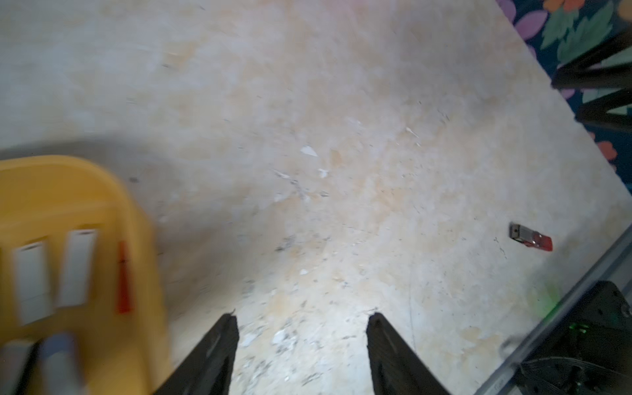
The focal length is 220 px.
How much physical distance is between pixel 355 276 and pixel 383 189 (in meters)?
0.101

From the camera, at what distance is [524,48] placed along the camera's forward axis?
15.40 inches

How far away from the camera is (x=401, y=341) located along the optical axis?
7.6 centimetres

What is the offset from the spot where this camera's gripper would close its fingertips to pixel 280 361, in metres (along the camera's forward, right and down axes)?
(0.106, -0.024, 0.089)

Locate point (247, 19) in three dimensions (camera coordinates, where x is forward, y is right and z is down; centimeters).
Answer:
(28.5, -7.7, -21.6)

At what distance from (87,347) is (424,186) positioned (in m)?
0.361

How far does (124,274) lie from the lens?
0.627 ft

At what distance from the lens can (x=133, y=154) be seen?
22.0 centimetres

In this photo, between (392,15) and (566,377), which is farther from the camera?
(392,15)

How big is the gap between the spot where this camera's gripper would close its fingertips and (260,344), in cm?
13.6

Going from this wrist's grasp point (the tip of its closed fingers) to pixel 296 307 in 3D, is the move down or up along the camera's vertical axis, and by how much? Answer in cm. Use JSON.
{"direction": "down", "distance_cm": 4.9}

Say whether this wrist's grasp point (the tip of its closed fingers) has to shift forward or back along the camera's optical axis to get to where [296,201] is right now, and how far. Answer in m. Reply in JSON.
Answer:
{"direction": "forward", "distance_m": 0.145}

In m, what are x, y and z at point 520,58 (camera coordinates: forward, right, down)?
(0.381, 0.369, -0.226)

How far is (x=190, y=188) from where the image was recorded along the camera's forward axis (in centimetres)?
22.2

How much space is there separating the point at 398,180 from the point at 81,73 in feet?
1.191

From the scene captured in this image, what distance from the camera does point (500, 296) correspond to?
0.858 feet

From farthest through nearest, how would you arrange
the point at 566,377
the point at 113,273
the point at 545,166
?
the point at 545,166 → the point at 566,377 → the point at 113,273

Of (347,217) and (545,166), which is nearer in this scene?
(347,217)

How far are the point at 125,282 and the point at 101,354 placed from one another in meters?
0.053

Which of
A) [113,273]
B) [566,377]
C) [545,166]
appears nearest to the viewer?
[113,273]

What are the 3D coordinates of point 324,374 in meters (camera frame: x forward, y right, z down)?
(0.206, 0.016, 0.153)

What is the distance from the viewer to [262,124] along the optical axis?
0.832 feet

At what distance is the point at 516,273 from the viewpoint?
27.4 centimetres

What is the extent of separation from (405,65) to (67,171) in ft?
1.273

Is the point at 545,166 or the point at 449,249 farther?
the point at 545,166

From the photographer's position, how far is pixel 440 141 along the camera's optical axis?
30.0 centimetres

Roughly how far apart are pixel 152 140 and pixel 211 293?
0.156m
